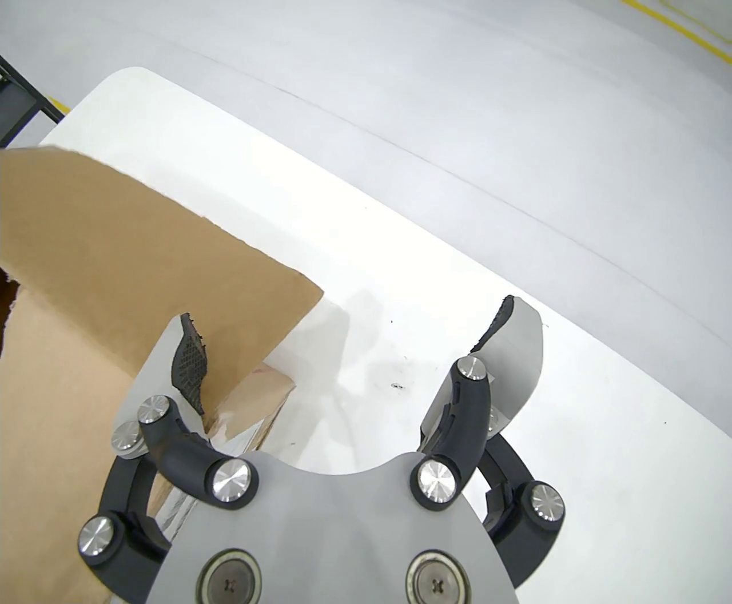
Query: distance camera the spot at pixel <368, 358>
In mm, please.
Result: 252 millimetres
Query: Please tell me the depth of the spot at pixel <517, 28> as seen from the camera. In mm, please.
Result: 1226 millimetres
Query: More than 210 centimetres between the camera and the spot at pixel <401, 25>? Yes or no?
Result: No
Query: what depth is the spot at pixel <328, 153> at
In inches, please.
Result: 42.3 inches
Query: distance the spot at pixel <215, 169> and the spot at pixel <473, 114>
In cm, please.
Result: 121.5 centimetres
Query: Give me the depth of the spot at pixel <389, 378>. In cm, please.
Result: 24.8 centimetres
